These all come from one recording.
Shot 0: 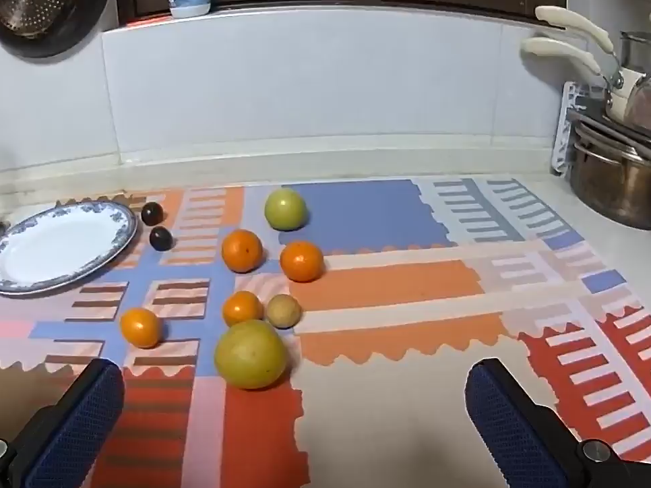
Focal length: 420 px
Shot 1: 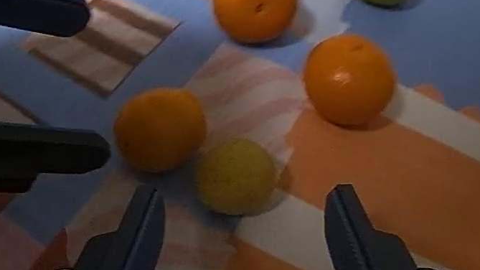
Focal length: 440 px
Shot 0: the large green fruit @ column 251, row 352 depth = 26cm
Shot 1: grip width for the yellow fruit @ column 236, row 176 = 3cm
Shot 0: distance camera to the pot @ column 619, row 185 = 45cm
